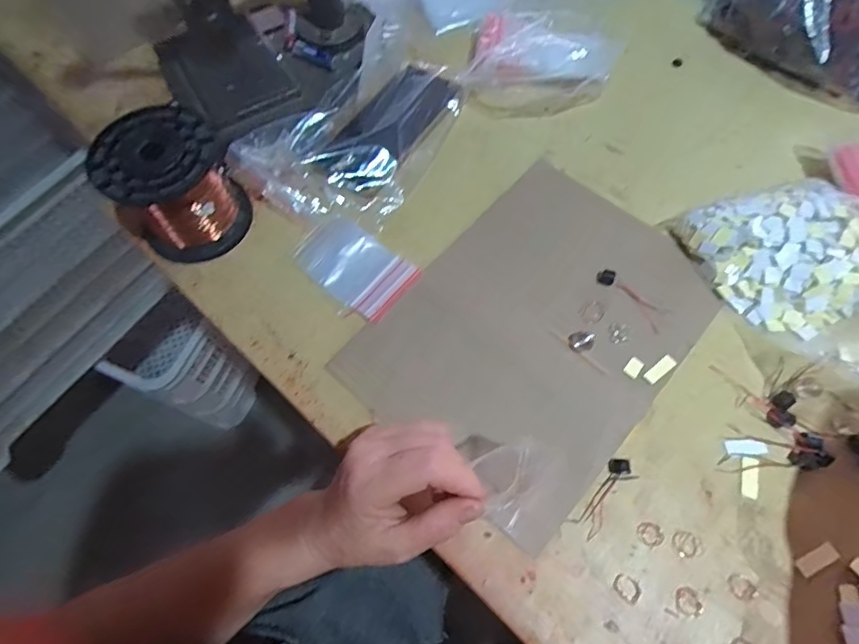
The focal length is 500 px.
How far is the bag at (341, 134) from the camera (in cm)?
47.4
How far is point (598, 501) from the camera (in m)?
0.340
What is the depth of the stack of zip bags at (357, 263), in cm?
42.9
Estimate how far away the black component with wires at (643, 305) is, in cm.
40.8
